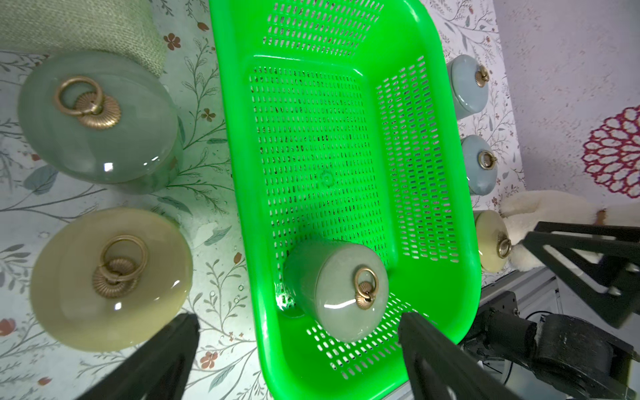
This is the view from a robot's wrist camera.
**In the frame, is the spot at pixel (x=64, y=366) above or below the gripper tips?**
below

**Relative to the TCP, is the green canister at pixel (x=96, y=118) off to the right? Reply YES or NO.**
NO

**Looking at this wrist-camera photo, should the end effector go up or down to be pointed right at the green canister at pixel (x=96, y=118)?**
up

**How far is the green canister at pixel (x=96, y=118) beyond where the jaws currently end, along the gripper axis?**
about 7.2 centimeters

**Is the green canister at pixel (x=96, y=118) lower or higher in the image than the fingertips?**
higher

